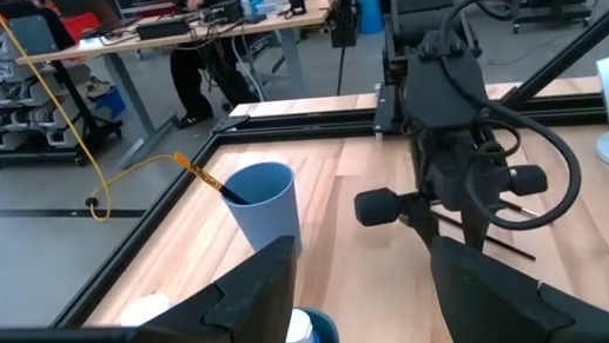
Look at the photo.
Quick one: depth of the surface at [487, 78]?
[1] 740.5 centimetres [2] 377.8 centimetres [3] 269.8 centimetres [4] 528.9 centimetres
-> 3
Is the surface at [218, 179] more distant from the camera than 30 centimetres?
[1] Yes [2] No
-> 1
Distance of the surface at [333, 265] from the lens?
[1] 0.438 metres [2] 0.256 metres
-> 1
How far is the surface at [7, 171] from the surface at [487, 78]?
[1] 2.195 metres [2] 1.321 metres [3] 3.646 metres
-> 3
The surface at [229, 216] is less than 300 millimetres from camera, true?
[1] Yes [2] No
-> 2
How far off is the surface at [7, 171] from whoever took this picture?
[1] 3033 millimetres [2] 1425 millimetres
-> 1
